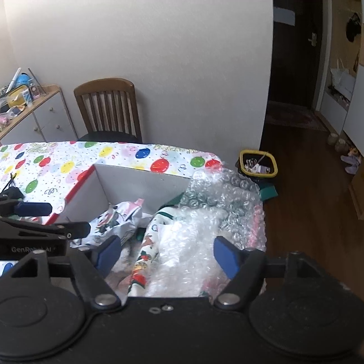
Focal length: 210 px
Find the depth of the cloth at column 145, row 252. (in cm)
22.6 cm
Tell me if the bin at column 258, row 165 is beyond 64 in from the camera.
no
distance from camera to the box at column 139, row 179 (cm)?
33.2 cm
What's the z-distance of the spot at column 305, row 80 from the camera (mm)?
2194 mm
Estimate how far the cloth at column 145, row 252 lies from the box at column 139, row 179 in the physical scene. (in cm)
13.8 cm
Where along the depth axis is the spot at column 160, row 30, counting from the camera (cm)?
86.5 cm
